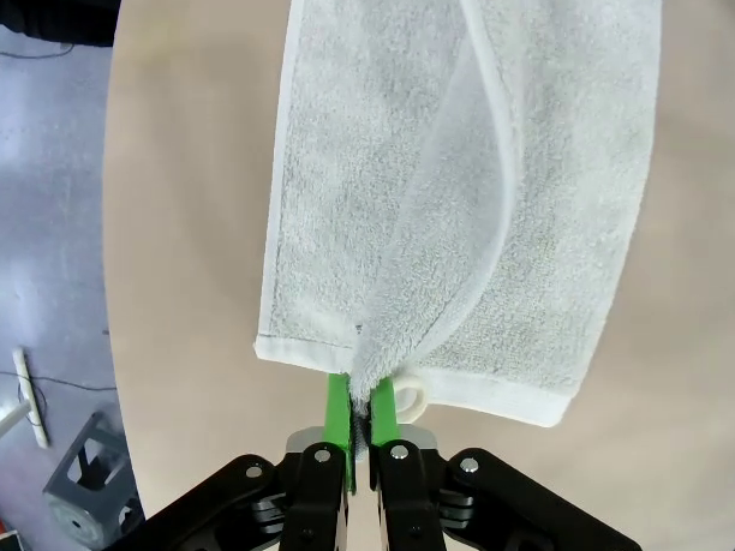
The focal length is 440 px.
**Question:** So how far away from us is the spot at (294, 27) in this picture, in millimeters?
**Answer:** Approximately 181mm

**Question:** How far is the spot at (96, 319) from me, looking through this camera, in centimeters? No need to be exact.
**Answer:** Approximately 126cm

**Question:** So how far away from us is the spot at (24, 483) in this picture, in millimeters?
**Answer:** Approximately 1616mm

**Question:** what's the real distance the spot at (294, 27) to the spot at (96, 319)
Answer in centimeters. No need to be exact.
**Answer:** Approximately 142cm

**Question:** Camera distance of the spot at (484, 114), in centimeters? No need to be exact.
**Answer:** Approximately 18cm

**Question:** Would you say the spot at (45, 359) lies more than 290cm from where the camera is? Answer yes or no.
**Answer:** No

